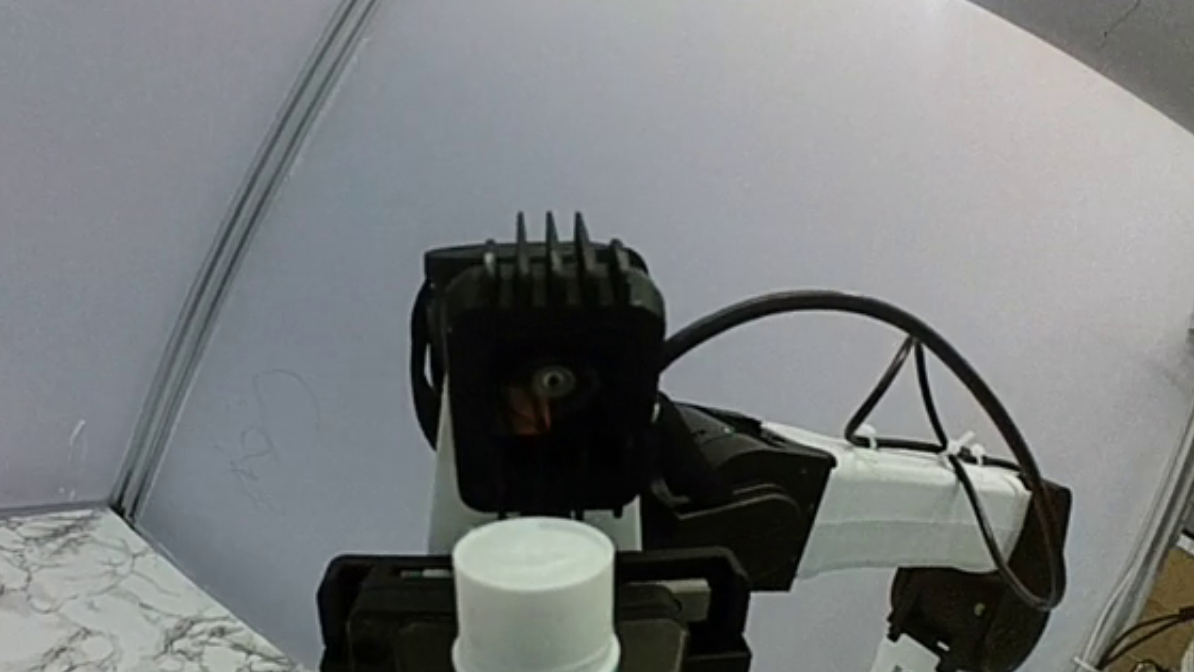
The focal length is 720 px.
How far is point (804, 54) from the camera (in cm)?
64.8
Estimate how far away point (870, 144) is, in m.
0.626
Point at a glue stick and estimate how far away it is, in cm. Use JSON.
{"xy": [536, 649], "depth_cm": 6.9}
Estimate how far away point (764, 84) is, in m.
0.657
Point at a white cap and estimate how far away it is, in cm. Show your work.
Pixel: (531, 574)
Endpoints: (460, 609), (613, 606)
Apparent size = sqrt((613 - 460)**2 + (609 - 606)**2) = 153 px
True size ~ 1.6 cm
Distance from the camera = focal length * true size / apparent size = 720 * 1.6 / 153 = 7.5 cm
